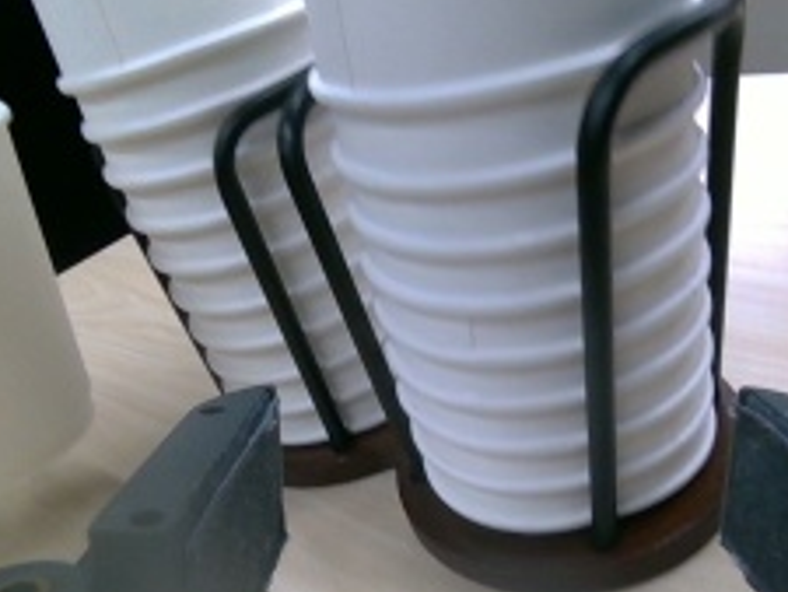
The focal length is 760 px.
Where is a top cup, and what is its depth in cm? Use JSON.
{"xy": [418, 29], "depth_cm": 13.5}
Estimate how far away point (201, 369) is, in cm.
36.2
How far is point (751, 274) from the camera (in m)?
0.302
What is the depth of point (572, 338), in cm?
16.7
